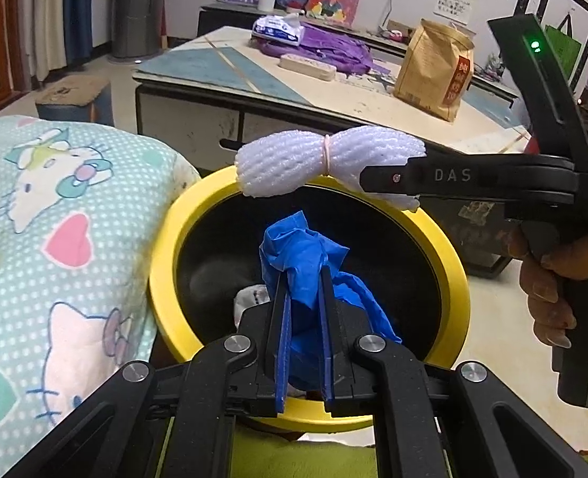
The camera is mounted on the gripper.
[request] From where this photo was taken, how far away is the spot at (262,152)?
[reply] 23.6 cm
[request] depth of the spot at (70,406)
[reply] 10.5 cm
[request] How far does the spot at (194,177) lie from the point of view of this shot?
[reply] 30.3 cm
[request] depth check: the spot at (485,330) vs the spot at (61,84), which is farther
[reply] the spot at (61,84)
